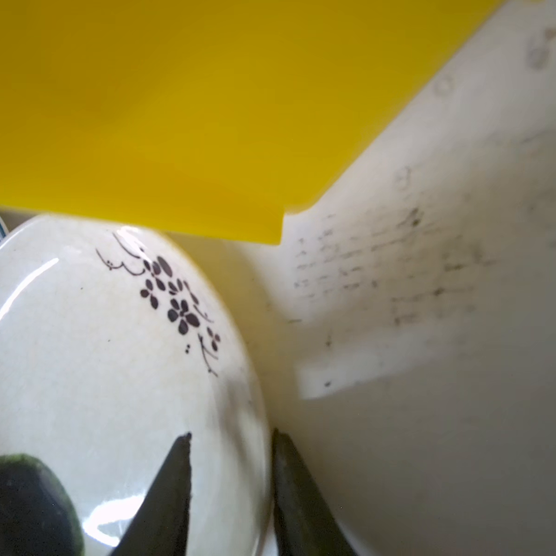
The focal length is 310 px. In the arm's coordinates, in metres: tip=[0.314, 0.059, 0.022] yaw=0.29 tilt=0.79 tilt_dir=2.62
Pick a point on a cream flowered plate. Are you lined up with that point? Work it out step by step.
Cream flowered plate: at (97, 366)
Where the gripper would land if lowered straight down: (240, 443)
Gap right in the image ~ -0.069 m
Gap up in the image ~ 0.015 m
Image right, in the arm's axes = (cos(yaw), sin(yaw)) = (cos(0.29), sin(0.29)) = (0.958, 0.286)
Image up, in the arm's axes = (-sin(yaw), cos(yaw)) = (-0.286, 0.958)
Move = gap right * image right + gap up * image up = -0.069 * (0.958, 0.286) + 0.015 * (-0.286, 0.958) = (-0.070, -0.005) m
Goal = tip + move = (0.314, 0.059) + (-0.070, -0.005) = (0.244, 0.054) m
Length of the move = sqrt((-0.070)**2 + (-0.005)**2) = 0.070 m
Lined up (within 0.02 m)? 0.070 >= 0.02, so no
